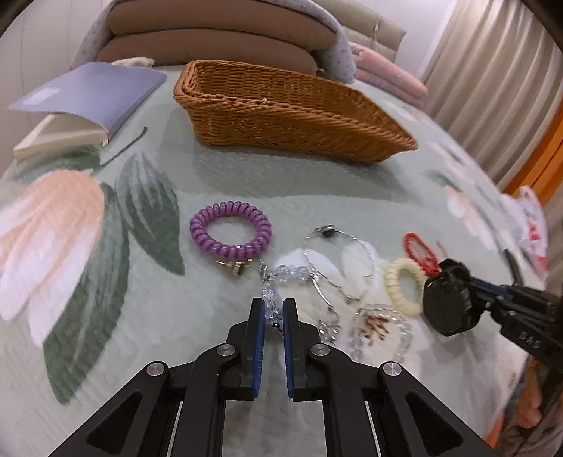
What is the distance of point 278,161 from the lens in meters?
0.234

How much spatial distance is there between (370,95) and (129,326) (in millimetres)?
1016

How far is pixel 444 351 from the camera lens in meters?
0.144

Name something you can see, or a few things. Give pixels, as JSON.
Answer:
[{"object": "crystal bead bracelet", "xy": [280, 273]}]

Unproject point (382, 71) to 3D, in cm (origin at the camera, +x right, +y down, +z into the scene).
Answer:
(60.1, -94.7, 104.3)

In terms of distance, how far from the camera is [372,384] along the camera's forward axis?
6.2cm

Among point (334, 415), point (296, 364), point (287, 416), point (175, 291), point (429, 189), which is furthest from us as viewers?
point (429, 189)

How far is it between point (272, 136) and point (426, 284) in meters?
0.200

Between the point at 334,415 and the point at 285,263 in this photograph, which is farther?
the point at 285,263

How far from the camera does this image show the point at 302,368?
0.072 meters

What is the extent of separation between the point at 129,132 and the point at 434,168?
559 millimetres

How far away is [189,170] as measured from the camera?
19.0 cm

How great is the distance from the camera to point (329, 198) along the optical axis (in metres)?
0.217

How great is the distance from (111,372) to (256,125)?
22.1cm

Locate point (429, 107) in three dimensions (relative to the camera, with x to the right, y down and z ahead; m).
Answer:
(1.429, -1.201, 1.667)

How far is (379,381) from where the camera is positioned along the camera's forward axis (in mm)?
61

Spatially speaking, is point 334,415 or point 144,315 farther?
point 144,315

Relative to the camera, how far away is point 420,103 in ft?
4.106
